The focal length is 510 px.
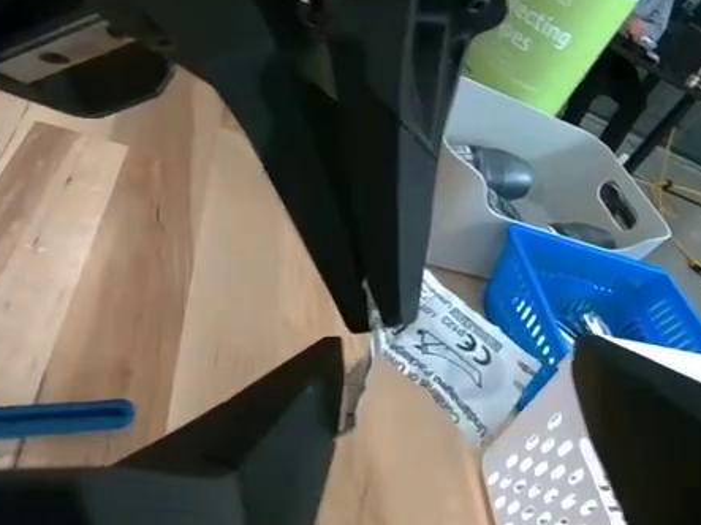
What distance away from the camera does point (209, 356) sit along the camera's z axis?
23.3cm

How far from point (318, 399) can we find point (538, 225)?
370 mm

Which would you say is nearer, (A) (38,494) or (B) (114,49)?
(A) (38,494)

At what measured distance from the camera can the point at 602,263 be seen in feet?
1.095

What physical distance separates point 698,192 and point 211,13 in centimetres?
476.6

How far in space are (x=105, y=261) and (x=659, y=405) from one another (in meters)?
0.237

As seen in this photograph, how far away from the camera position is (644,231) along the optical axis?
0.358 m

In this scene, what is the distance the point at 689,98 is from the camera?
2541mm

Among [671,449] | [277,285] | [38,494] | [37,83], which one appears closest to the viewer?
[38,494]

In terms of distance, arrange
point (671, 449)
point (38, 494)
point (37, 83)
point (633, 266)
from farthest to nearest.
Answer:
point (633, 266) → point (37, 83) → point (671, 449) → point (38, 494)

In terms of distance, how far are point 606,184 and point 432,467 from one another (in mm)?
300

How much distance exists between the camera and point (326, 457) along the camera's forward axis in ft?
0.303

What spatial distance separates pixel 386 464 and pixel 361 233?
0.541 ft

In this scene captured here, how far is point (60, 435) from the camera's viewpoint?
0.190m

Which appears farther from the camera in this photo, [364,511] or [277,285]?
[277,285]

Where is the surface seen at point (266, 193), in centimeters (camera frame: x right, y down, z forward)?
(-5.1, -4.3, 32.8)

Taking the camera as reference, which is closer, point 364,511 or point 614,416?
point 614,416

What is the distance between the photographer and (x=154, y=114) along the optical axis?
0.338m

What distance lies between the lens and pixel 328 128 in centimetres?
10.0

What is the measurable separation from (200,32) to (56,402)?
15.7 cm

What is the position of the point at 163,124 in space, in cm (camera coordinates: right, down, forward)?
(-11.5, -8.6, 33.6)

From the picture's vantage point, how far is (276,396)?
0.078 metres

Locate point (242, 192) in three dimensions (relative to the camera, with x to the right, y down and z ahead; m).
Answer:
(-0.063, -0.042, 0.320)
